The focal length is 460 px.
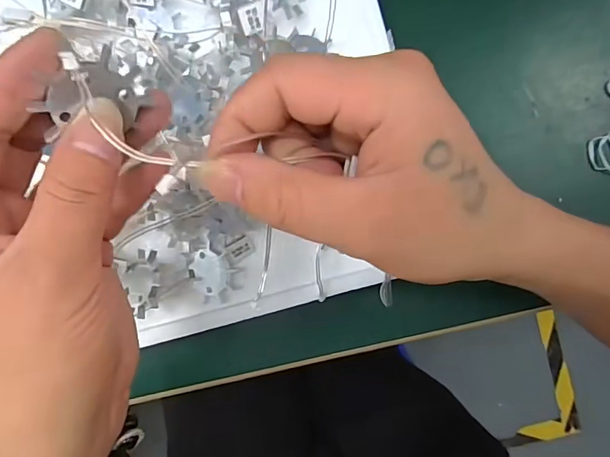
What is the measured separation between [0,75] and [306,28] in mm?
193

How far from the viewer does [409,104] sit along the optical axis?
0.145 m

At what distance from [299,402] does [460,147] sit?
0.370 metres

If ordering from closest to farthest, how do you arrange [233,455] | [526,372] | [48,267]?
[48,267], [233,455], [526,372]

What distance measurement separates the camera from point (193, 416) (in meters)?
0.414

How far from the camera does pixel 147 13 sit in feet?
0.955

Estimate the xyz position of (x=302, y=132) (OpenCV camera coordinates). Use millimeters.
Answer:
(-1, -36, 175)

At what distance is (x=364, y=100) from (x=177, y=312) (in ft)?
0.656

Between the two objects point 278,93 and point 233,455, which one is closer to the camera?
point 278,93

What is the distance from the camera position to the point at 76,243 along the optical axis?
0.513 ft

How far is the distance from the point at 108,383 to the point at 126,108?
0.103 meters

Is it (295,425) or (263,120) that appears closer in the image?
(263,120)

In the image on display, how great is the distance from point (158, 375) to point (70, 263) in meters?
0.184

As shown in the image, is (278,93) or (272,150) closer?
(278,93)

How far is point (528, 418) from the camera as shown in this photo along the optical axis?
995 millimetres

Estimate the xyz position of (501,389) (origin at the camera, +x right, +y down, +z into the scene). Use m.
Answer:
(0.434, 0.354, 0.994)

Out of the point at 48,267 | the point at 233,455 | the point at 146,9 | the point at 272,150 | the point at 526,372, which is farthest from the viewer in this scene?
the point at 526,372

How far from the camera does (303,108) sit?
0.153 m

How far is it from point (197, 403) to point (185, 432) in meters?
0.027

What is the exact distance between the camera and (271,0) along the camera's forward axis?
282 mm

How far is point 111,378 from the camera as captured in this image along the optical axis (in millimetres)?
178

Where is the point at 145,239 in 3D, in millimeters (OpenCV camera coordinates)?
(-98, 7, 292)

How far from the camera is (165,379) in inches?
12.49
